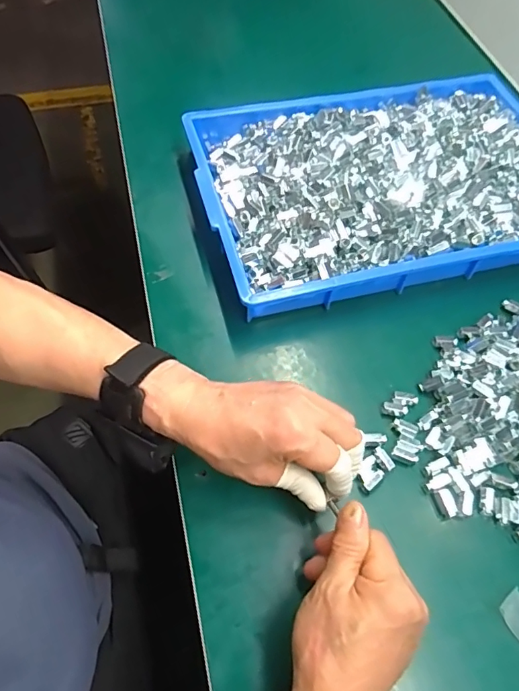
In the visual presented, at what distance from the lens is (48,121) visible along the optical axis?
1.76 meters

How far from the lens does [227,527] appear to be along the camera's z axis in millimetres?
376

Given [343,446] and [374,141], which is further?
[374,141]

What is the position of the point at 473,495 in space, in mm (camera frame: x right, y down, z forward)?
(176, 124, 394)

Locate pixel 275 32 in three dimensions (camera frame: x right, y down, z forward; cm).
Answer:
(2.8, -54.8, 85.8)

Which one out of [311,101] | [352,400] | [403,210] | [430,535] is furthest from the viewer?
[311,101]

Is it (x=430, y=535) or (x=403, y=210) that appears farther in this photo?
(x=403, y=210)

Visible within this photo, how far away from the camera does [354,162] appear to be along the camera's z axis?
1.699 ft

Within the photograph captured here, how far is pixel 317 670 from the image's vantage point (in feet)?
0.91

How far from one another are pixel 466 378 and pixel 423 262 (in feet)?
0.39

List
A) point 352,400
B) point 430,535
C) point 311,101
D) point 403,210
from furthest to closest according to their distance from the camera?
point 311,101 > point 403,210 > point 352,400 > point 430,535

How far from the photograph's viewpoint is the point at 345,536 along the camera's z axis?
31.9 cm

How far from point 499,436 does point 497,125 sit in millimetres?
369

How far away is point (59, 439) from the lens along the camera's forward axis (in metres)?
0.58

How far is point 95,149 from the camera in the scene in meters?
1.69

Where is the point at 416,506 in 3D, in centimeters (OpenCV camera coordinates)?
(13.0, 13.4, 39.6)

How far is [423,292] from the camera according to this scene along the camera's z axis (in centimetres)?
51.2

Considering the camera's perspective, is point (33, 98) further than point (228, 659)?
Yes

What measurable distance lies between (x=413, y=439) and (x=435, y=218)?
23.3cm

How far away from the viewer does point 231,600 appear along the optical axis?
349 mm

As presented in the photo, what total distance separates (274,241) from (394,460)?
0.772ft

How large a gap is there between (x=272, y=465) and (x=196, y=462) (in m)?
0.10

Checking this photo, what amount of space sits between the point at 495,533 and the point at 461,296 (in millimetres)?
238
